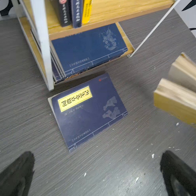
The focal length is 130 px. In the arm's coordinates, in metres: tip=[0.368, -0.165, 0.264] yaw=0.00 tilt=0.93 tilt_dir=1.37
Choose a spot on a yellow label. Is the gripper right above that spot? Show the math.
Yellow label: at (75, 99)
Where the gripper would land: (68, 153)
Gap right in the picture ≈ 0.006 m
Gap up in the picture ≈ 0.117 m
Picture right, in the arm's axes = (cos(yaw), sin(yaw)) = (cos(0.00), sin(0.00)) = (1.000, 0.000)
Picture up, in the arm's axes = (-sin(yaw), cos(yaw)) = (0.000, 1.000)
Move = gap right × picture right + gap up × picture up = 0.006 × (1.000, 0.000) + 0.117 × (0.000, 1.000) = (0.006, 0.117) m
New position = tip + move = (0.368, -0.165) + (0.006, 0.117) = (0.374, -0.048) m
Distance to move = √(0.006² + 0.117²) = 0.117 m
Lined up (within 0.02 m)? 0.117 ≥ 0.02, so no
